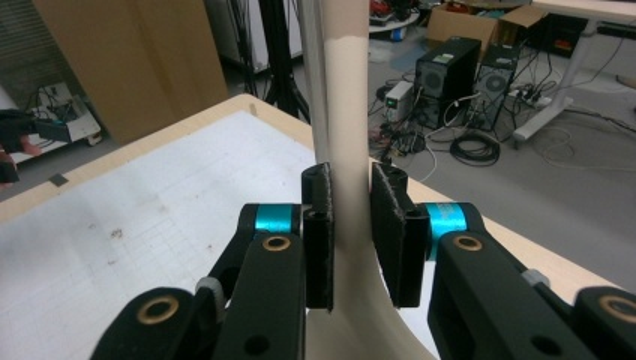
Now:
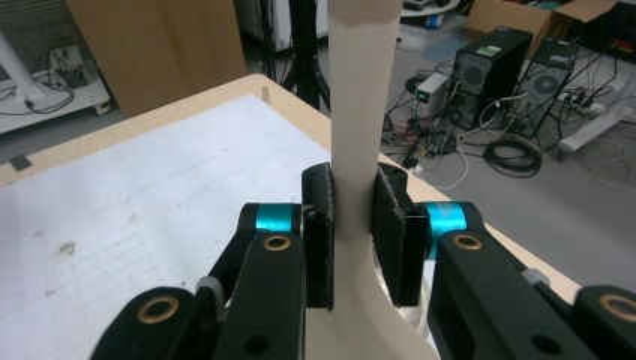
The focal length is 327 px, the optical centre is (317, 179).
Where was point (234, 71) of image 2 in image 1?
[217, 95]
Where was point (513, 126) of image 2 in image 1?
[473, 122]
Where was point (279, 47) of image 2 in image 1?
[257, 69]
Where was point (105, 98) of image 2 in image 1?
[97, 129]
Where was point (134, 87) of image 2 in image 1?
[124, 116]
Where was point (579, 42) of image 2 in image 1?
[527, 44]
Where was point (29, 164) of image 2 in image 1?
[66, 180]
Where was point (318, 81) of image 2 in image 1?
[296, 97]
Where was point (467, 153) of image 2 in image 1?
[435, 150]
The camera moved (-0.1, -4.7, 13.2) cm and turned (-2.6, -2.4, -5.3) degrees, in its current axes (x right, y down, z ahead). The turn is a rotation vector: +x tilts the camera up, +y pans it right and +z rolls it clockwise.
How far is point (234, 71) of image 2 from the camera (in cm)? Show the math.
In image 1: (217, 95)
Lens distortion: small
Without the rotation = (217, 95) rotated by (2.6, 2.4, 5.3) degrees = (239, 72)
Shift in x = 239 - 234 = 5 px, too small to triangulate
Depth ≈ 192.8 cm
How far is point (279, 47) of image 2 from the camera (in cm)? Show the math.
In image 1: (257, 69)
Lens distortion: small
Without the rotation = (257, 69) rotated by (2.6, 2.4, 5.3) degrees = (281, 48)
Shift in x = 281 - 279 = 2 px, too small to triangulate
Depth ≈ 191.4 cm
